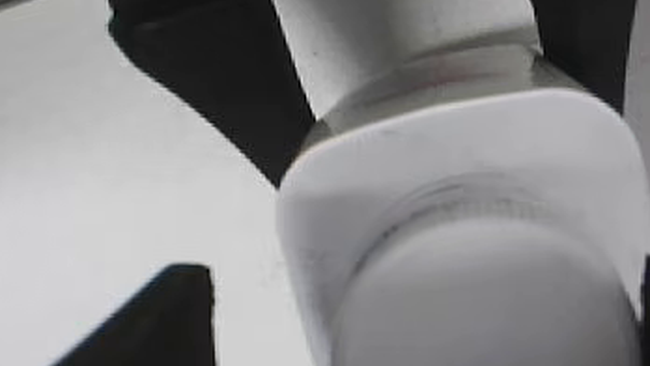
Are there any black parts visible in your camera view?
Yes, there are.
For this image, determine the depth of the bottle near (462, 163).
The depth is 0.133 metres.
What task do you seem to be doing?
I seem to be grasping or handling a pale object with a rounded end.
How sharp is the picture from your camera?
Rather soft and blurry.
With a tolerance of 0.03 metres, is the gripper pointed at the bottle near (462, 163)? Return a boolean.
True
